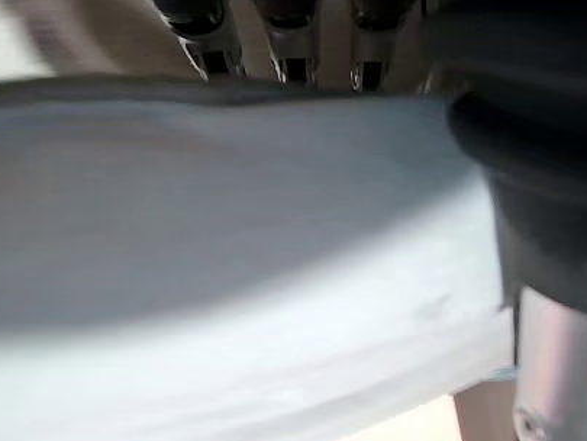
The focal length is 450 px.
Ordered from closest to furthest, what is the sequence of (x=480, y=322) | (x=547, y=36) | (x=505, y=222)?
(x=547, y=36) → (x=505, y=222) → (x=480, y=322)

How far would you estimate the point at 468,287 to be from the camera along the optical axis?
0.13 meters

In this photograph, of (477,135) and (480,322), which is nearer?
(477,135)

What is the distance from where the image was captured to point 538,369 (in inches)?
3.53

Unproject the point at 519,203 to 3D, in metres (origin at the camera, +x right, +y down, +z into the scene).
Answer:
(0.038, -0.003, 0.074)

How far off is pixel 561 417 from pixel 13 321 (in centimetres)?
12.6

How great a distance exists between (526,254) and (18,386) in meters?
0.12

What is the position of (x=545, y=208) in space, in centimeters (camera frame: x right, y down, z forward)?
(4.0, -0.2, 7.0)

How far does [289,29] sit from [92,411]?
11.7cm

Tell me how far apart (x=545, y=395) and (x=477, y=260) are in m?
0.04

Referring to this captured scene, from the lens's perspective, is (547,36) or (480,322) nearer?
(547,36)

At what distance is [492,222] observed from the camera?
123 mm

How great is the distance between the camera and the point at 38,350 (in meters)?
0.11

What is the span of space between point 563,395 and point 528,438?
0.82 inches

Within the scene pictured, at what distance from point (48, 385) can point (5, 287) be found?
0.086 ft

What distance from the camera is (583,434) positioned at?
0.297ft

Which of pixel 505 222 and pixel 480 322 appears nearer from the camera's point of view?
pixel 505 222

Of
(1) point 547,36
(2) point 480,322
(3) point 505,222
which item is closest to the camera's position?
(1) point 547,36

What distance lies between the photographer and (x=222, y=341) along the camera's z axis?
120 mm

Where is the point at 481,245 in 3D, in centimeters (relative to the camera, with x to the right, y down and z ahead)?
(5.4, 0.7, 12.6)

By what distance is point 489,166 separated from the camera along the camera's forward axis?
0.07 metres

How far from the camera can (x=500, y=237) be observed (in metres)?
0.09

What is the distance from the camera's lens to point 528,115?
6.7cm
